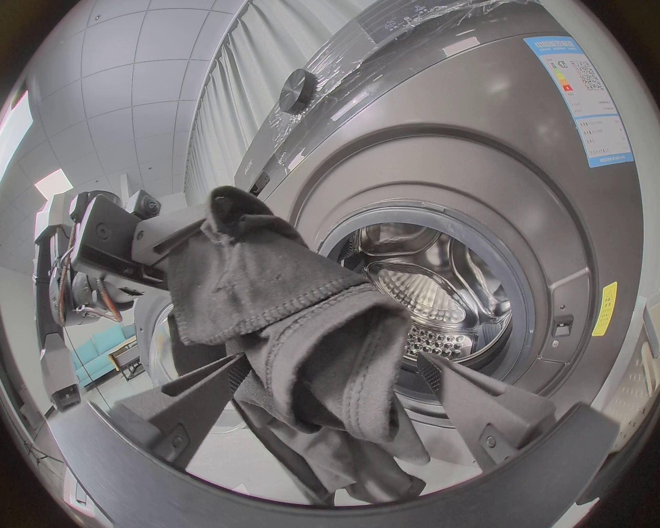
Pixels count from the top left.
Q1. Compute the depth of the spot at (230, 202) in camera coordinates. Tell me briefly.
A1. The spot at (230, 202) sits about 0.086 m away.

Q2. What's the camera depth reading for the spot at (268, 103)? Tell me briefly.
A2. It's 0.845 m away.

Q3. At what distance from the camera does the spot at (181, 250) appear? Tell me briefly.
A3. It's roughly 0.087 m from the lens.

Q4. Could you work out the distance between the spot at (285, 266) and the spot at (268, 103)? Tell me briefly.
A4. The distance is about 1.307 m.

Q5. How far away from the viewer does the spot at (178, 308) sit? Tell me briefly.
A5. Close to 0.075 m.

Q6. What's the camera's distance to the spot at (201, 167)? Tell me briefly.
A6. Approximately 2.028 m.

Q7. How far does the spot at (285, 266) lie from the point of view of this shot? Tell me briefly.
A7. It's roughly 0.080 m from the lens.

Q8. How much distance separates the camera from the spot at (293, 300)? Tell me briefly.
A8. 0.072 m.

